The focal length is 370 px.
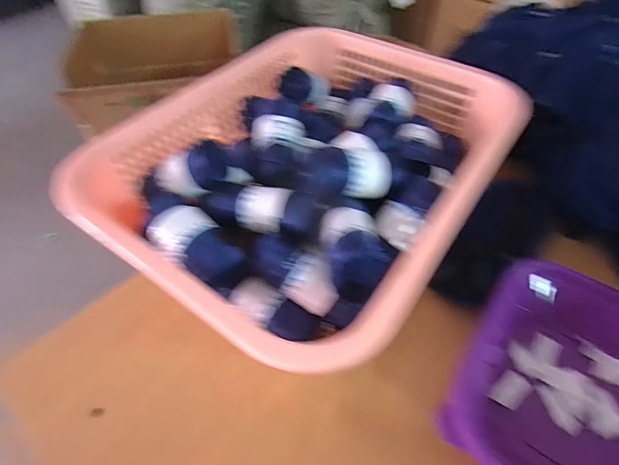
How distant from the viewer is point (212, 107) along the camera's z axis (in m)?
0.406

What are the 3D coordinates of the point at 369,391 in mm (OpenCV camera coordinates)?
(47, 124, 289)

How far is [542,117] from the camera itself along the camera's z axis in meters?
0.378

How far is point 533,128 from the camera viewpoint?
1.265ft

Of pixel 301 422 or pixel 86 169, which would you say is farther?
pixel 86 169

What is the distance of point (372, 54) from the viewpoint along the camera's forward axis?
46.3cm

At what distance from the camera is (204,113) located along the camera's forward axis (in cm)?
40.0

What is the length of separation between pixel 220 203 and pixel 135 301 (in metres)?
0.114

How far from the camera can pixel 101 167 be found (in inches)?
13.03

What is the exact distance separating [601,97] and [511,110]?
76mm

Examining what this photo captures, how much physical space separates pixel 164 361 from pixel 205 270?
0.089 m

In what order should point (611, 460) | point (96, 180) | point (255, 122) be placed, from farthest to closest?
point (255, 122), point (96, 180), point (611, 460)

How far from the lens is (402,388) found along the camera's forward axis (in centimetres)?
28.9

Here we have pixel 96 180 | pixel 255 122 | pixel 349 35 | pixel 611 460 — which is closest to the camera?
pixel 611 460

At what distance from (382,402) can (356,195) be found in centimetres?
16.6

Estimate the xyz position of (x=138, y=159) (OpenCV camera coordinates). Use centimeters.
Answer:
(-16.2, -6.9, 35.1)

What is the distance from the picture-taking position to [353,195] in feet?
1.042

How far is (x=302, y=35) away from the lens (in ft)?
1.510

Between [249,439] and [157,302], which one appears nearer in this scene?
[249,439]

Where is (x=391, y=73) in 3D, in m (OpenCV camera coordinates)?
(0.103, -0.200, 0.465)

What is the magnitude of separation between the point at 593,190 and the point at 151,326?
0.425 meters

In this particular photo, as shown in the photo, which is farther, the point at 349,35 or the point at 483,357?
the point at 349,35

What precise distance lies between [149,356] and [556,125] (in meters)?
0.439
